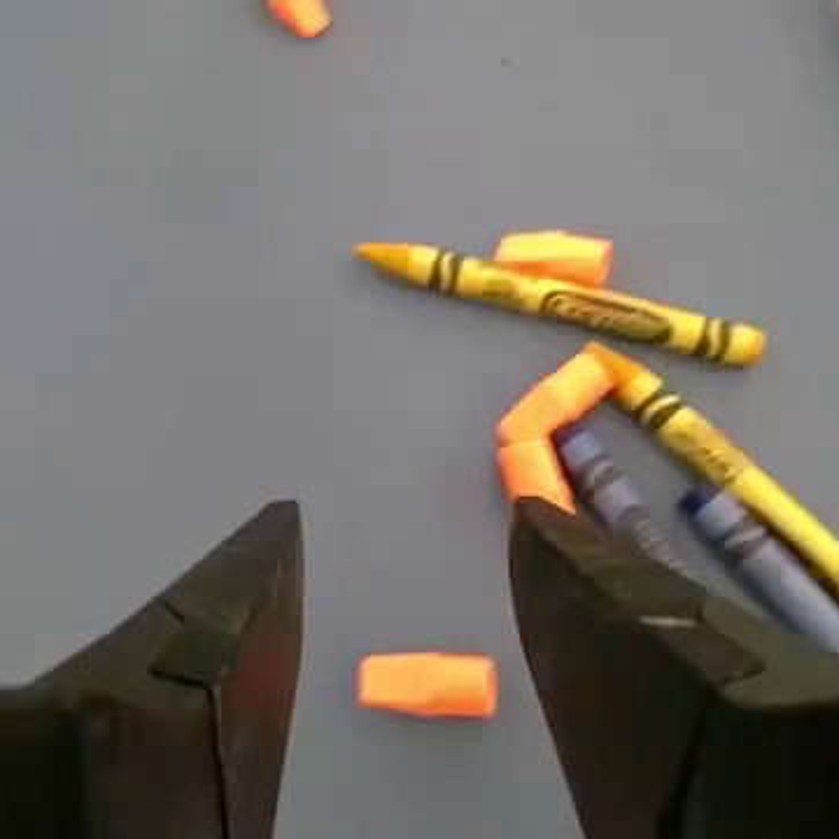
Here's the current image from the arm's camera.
Query: How far forward of the tool tip is the blue crayon at 765,567, along the tool axis? (in centimeters) Write numbers in words.
Result: three centimetres
Query: In which lateral direction, left or right, does the blue crayon at 765,567 sit relative to the gripper?
Result: right
